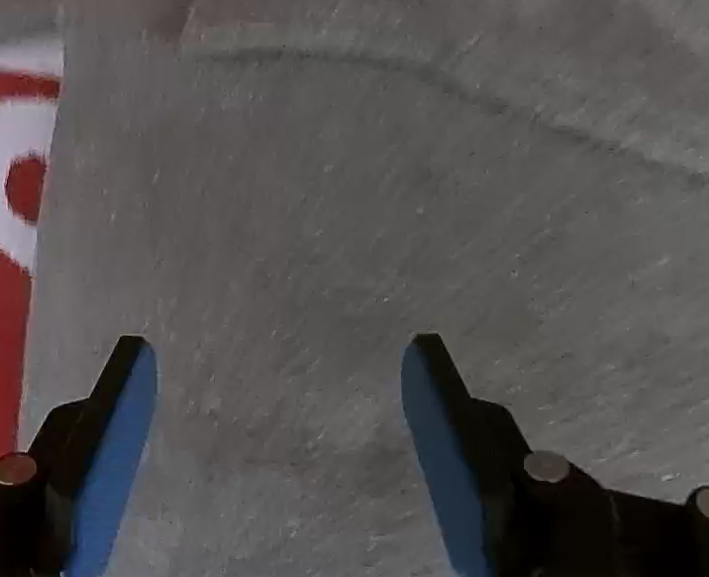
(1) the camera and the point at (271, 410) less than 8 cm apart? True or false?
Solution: False.
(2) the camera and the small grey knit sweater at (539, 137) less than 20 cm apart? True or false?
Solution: True.
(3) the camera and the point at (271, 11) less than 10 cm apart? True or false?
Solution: False.
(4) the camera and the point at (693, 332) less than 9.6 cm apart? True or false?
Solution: False.
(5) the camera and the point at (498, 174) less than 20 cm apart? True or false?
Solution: True.
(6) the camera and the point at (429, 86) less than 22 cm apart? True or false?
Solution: True.
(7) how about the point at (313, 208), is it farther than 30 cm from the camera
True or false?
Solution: False.
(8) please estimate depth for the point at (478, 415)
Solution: 9.3 cm.
